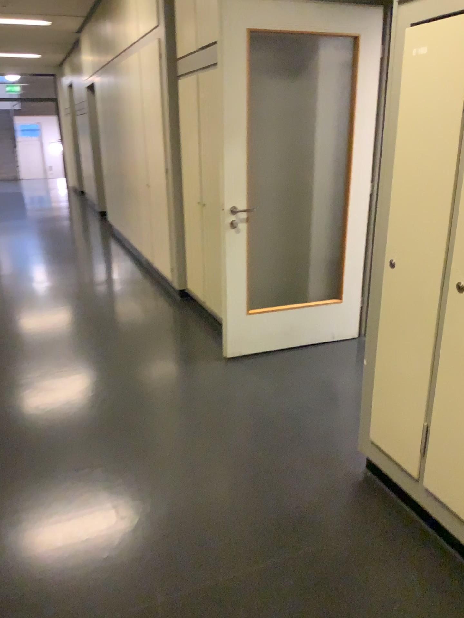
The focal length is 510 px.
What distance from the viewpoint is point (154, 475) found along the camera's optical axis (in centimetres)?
227

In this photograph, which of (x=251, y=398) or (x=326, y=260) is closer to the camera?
(x=251, y=398)

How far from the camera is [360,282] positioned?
3.55 metres

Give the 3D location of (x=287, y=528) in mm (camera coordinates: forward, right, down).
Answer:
(1958, 216, 867)

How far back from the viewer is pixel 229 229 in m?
3.12

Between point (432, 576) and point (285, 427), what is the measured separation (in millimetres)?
1024

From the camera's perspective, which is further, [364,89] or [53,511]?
[364,89]

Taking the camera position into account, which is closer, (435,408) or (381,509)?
(435,408)

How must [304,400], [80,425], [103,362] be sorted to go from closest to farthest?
[80,425]
[304,400]
[103,362]

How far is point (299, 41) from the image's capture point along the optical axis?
3084 mm

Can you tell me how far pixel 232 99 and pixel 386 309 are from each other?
1.61 meters

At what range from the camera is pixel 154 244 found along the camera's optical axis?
4871mm

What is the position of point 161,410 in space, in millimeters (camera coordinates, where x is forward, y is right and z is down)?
(2805, -379, 594)

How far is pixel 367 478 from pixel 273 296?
173cm

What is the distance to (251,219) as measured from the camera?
3.53 meters

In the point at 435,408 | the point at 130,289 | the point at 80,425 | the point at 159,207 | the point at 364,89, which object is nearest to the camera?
the point at 435,408

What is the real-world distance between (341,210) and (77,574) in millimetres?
2580

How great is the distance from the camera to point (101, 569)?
5.88 feet

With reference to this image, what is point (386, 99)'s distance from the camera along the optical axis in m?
1.82

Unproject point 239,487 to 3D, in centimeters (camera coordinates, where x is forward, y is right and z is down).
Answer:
(218, 4, 79)

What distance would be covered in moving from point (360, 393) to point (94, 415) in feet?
4.62

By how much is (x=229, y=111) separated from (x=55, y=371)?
1.94 metres

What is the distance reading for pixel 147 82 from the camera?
15.4 ft
